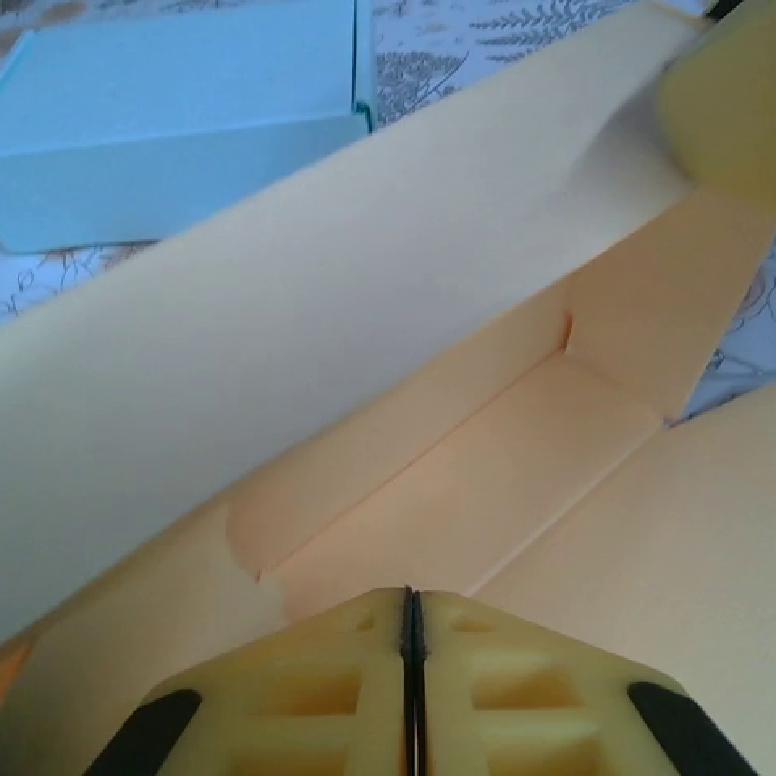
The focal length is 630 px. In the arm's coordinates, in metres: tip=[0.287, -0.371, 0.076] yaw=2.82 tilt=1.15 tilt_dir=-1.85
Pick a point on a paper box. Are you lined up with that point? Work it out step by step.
Paper box: pixel (477, 359)
Going straight down, the gripper lands at: (434, 711)
Offset right in the image ≈ 0.015 m
Offset up in the image ≈ 0.081 m
Image right, in the arm's axes = (cos(yaw), sin(yaw)) = (cos(2.82), sin(2.82)) = (-0.949, 0.316)
Image up, in the arm's axes = (-sin(yaw), cos(yaw)) = (-0.316, -0.949)
Move = offset right × image right + offset up × image up = 0.015 × (-0.949, 0.316) + 0.081 × (-0.316, -0.949) = (-0.040, -0.072) m
New position = tip + move = (0.287, -0.371) + (-0.040, -0.072) = (0.247, -0.443) m
Length of the move = √((-0.040)² + (-0.072)²) = 0.082 m
Lined up (within 0.02 m)? 0.082 ≥ 0.02, so no
